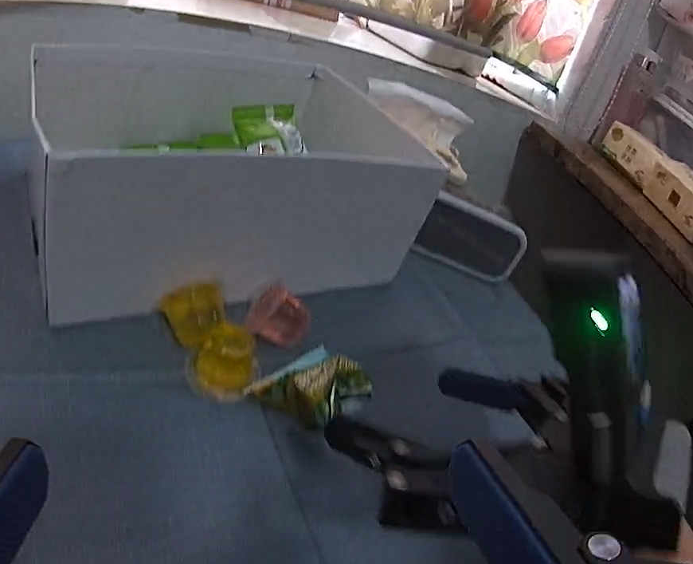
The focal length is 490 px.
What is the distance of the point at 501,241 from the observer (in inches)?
18.72

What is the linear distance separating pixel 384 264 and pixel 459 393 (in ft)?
0.469

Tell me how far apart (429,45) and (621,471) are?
693 mm

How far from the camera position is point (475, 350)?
0.409 metres

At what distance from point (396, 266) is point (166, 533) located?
0.935 feet

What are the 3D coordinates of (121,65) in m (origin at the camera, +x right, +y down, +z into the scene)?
(-0.184, -0.189, 0.357)

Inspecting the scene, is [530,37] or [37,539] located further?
[530,37]

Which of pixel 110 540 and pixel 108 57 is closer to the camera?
pixel 110 540

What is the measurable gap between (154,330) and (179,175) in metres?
0.107

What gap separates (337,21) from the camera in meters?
0.736

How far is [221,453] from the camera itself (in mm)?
248

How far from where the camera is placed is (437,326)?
41.3cm

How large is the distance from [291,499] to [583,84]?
2.852ft

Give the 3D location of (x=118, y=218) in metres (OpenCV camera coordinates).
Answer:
(-0.119, -0.035, 0.237)

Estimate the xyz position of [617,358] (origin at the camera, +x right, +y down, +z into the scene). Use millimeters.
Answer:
(97, 25, 153)

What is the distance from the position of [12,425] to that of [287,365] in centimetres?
17.4

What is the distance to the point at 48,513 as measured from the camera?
180 millimetres

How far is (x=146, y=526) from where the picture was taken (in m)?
0.199

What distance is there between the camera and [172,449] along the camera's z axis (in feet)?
0.778

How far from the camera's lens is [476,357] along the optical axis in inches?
15.82

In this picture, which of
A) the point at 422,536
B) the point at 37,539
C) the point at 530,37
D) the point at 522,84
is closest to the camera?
the point at 37,539

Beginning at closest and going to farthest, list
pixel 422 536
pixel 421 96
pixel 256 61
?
1. pixel 422 536
2. pixel 256 61
3. pixel 421 96

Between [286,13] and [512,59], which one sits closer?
[286,13]
